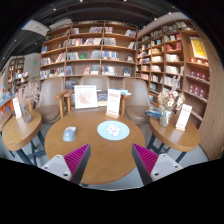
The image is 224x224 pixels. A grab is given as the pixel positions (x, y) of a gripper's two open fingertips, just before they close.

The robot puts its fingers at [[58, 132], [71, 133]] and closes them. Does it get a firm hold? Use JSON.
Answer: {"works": false, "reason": "finger_hits_object"}

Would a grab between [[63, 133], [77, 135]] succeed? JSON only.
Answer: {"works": true}

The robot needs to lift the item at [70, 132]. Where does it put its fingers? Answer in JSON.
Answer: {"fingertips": [[63, 135], [77, 133]]}

